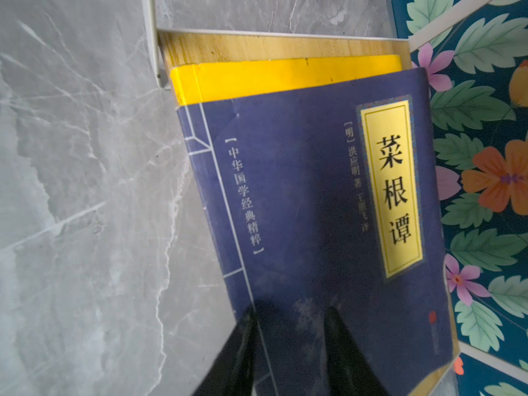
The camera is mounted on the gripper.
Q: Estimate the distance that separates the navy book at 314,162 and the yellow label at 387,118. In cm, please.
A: 5.0
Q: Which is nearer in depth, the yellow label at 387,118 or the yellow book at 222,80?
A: yellow book
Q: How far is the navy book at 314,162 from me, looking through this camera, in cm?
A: 10.8
